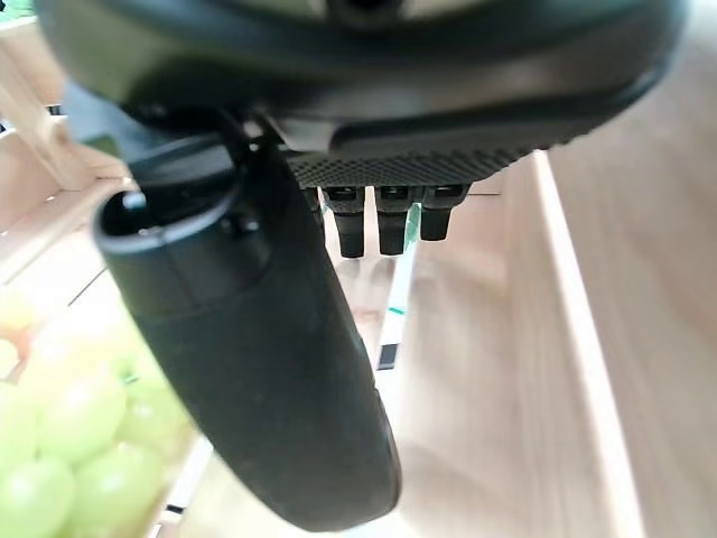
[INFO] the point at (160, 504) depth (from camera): 0.148 metres
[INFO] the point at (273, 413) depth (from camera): 0.075 metres
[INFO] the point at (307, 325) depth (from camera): 0.070 metres
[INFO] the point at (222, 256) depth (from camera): 0.058 metres
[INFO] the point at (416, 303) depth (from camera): 0.211 metres
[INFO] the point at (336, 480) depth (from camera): 0.088 metres
